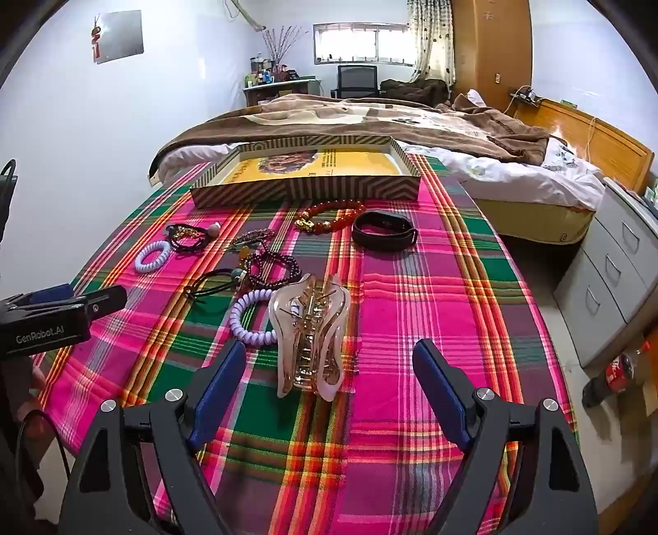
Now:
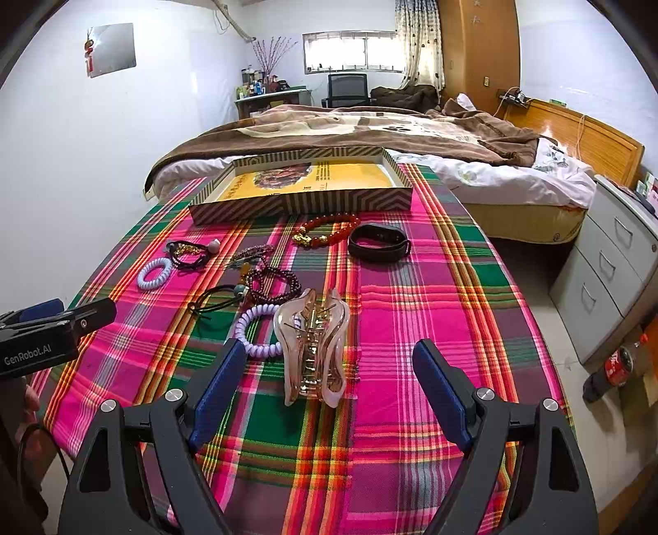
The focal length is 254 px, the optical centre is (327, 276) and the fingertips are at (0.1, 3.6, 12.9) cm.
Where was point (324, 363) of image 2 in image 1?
[320, 353]
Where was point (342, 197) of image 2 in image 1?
[348, 183]
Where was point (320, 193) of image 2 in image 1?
[325, 178]
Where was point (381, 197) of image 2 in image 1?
[388, 185]
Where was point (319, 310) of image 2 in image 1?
[318, 296]
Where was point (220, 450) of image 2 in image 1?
[208, 441]
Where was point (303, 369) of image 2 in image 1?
[298, 359]
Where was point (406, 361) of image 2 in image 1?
[408, 354]
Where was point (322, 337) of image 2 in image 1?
[320, 325]
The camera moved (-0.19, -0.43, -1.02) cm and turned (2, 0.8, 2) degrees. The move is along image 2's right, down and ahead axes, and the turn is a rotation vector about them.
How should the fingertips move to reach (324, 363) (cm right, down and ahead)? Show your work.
Match in image 1: (320, 353)
Lens distortion: small
Corrected for the turn = (320, 353) rotated by (-2, -0.8, -2) degrees = (319, 363)
Disparity in x = 319 - 324 = -5 px, too small to triangulate
Depth ≈ 13.7 cm
Right of the camera ≈ -0.2 cm
Down from the camera ≈ 4.9 cm
From the fingertips = (right, down, depth) - fingertips = (-0.2, 4.9, 13.7) - (0.1, 3.6, 12.9) = (-0.3, 1.3, 0.8) cm
Is that point where the fingertips would close? maybe
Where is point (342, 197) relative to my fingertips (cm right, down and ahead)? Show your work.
Match in image 1: (348, 183)
Lens distortion: small
Corrected for the turn = (348, 183) rotated by (-2, -0.8, -2) degrees = (341, 192)
Disparity in y = 192 - 197 = -5 px, too small to triangulate
Depth ≈ 31.9 cm
Right of the camera ≈ 2.0 cm
Down from the camera ≈ -10.3 cm
From the fingertips = (right, down, depth) - fingertips = (2.0, -10.3, 31.9) - (0.1, 3.6, 12.9) = (1.9, -13.9, 19.0) cm
Is that point where the fingertips would close? no
